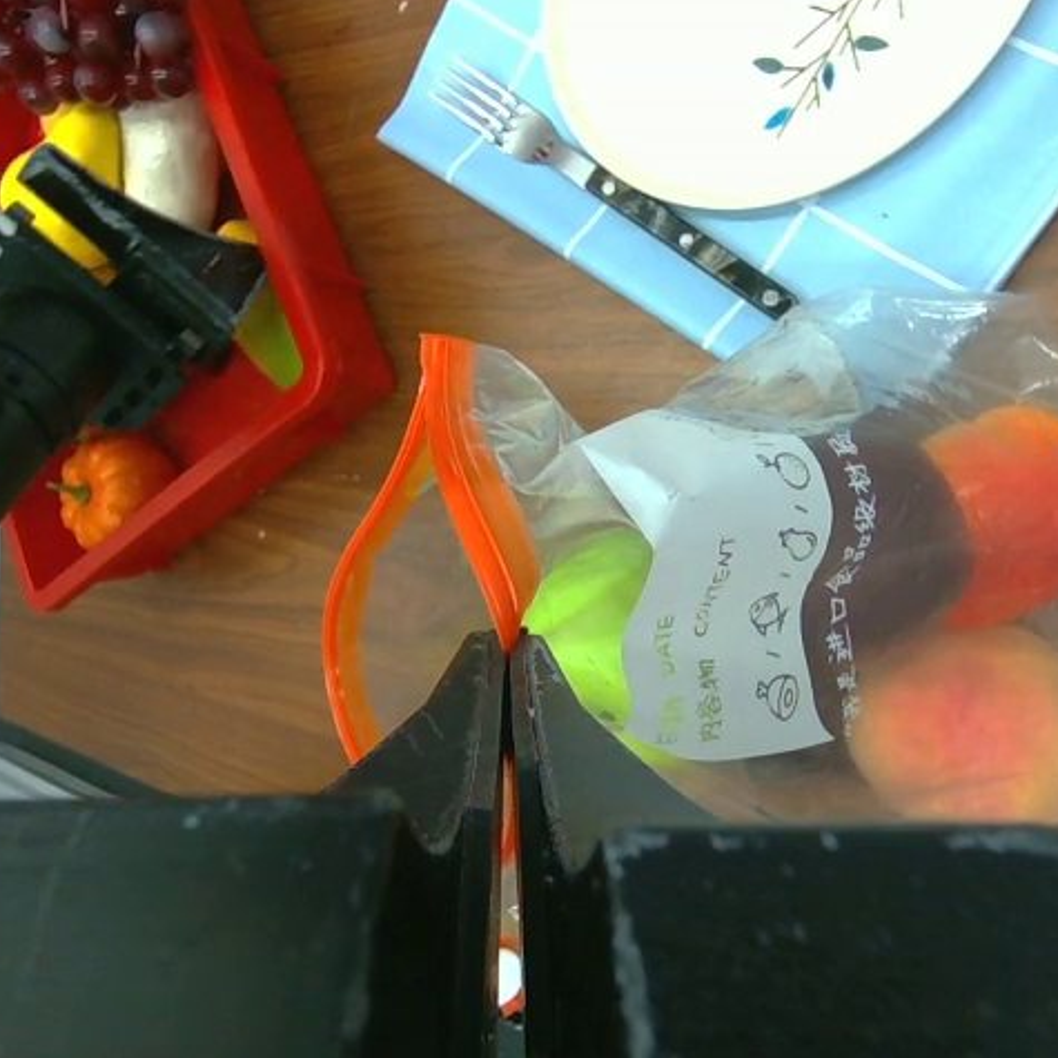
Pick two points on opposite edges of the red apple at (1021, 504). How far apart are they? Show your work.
Actual size ~ 6.3 cm
Endpoints: (1010, 406), (1033, 609)
Apparent size = sqrt((1033 - 1010)**2 + (609 - 406)**2) = 204 px
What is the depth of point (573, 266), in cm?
42.0
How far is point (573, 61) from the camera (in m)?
0.401
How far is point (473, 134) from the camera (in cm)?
43.7
